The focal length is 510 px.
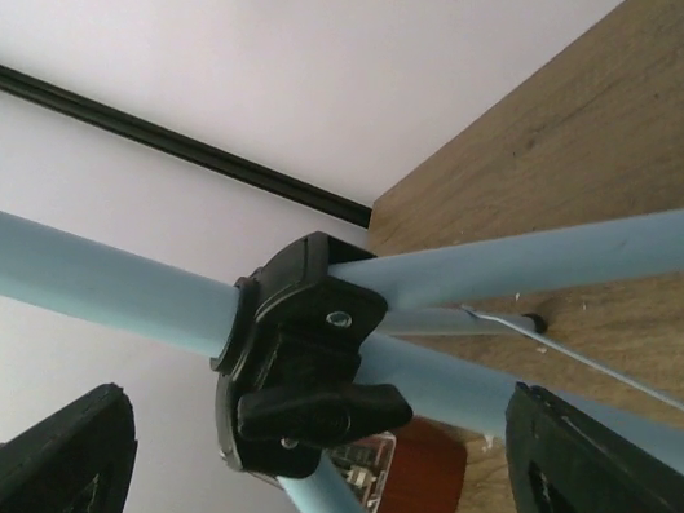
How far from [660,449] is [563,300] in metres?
0.259

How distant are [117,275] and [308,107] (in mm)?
603

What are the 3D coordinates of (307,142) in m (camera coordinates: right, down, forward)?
(-0.053, -0.171, 0.752)

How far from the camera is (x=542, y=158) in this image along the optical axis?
19.01 inches

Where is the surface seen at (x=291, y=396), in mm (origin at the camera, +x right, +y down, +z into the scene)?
(-10, 28, 104)

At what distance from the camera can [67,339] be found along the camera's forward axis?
0.682 m

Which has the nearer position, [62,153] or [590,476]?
[590,476]

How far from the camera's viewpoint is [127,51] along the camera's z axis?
2.082 ft

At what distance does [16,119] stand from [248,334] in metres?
0.805

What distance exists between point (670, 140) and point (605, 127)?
0.222ft

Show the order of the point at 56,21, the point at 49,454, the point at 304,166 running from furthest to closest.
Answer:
1. the point at 304,166
2. the point at 56,21
3. the point at 49,454

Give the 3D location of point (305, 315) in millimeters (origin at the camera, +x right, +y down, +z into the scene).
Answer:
(-8, 14, 116)

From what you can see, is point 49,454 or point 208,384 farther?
point 208,384

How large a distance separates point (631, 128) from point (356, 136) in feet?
1.271

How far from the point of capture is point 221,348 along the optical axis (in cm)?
12.1

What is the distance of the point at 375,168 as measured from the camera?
2.560 ft

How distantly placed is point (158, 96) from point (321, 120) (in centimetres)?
24.6

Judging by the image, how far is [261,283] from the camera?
0.123 metres

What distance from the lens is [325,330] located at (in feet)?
0.391

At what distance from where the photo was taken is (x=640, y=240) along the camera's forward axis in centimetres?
10.8

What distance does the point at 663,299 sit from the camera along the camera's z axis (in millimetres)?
325

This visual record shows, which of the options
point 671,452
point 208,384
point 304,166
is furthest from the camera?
point 304,166

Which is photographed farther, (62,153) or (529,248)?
(62,153)
